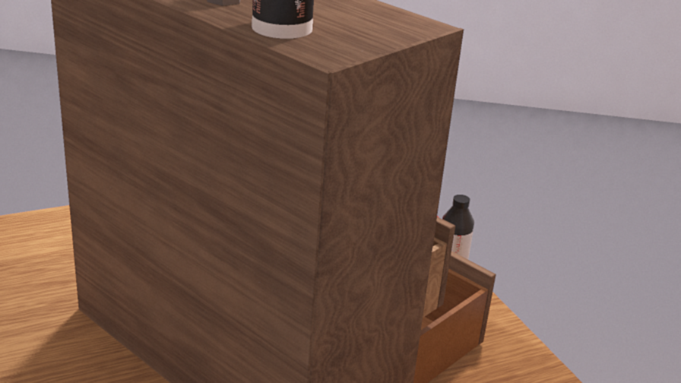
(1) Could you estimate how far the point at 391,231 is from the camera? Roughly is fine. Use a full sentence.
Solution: The point at 391,231 has a depth from the camera of 110cm.
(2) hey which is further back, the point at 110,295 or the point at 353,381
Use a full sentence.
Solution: Depth comparison of the point at 110,295 and the point at 353,381: the farther is the point at 110,295.
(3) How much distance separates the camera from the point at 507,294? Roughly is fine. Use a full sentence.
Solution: The point at 507,294 sits 290cm from the camera.
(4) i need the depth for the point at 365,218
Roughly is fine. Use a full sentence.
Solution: The point at 365,218 appears at a camera distance of 105cm.
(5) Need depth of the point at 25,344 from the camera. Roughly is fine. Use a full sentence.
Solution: The range from the camera to the point at 25,344 is 139cm.
